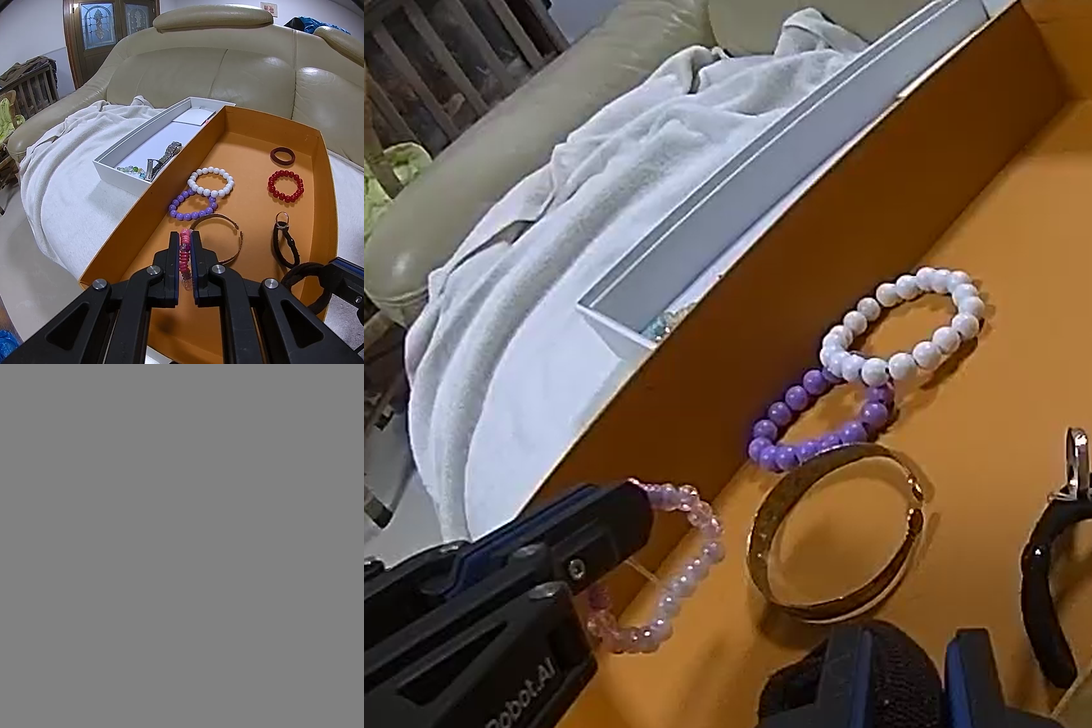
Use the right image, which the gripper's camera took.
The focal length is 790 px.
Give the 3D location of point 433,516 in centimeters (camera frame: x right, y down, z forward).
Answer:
(-57.1, 27.2, 141.9)

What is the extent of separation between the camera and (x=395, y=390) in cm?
176.8

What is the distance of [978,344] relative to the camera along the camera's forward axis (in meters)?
0.264

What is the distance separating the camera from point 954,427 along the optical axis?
24.5 centimetres

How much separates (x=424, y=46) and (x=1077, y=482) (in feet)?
6.681

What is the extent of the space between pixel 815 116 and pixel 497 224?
37.3 centimetres

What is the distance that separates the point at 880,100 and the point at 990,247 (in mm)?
199

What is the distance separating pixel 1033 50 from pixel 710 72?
0.509 m

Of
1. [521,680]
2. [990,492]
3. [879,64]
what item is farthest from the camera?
[879,64]

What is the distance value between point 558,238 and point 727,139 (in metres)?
0.143

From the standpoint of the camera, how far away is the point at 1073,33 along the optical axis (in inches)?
12.36

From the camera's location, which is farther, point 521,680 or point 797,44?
point 797,44

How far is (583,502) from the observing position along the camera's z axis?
0.649 ft

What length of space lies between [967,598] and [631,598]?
5.61 inches

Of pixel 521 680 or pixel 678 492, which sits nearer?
pixel 521 680

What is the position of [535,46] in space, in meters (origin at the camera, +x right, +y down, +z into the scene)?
(-0.543, -0.840, 1.954)

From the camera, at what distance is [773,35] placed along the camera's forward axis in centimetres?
71.7

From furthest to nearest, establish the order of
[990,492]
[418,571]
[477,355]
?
[477,355] → [990,492] → [418,571]

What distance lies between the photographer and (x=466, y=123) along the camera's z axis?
1.935 m

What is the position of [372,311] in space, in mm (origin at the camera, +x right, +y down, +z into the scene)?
(-751, -122, 1537)

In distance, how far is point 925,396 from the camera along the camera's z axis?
0.263 m

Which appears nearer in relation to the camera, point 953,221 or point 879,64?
point 953,221

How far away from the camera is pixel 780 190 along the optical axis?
1.461 ft
